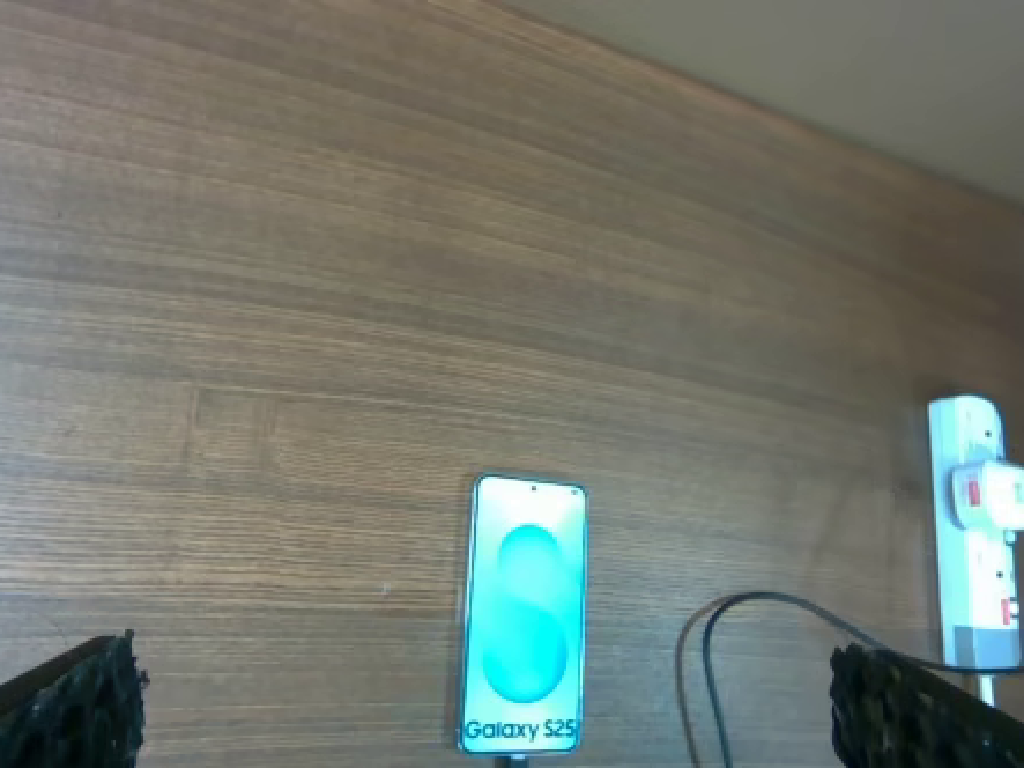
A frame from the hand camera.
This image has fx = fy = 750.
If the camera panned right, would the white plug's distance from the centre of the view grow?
no
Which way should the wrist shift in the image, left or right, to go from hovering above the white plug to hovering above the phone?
left
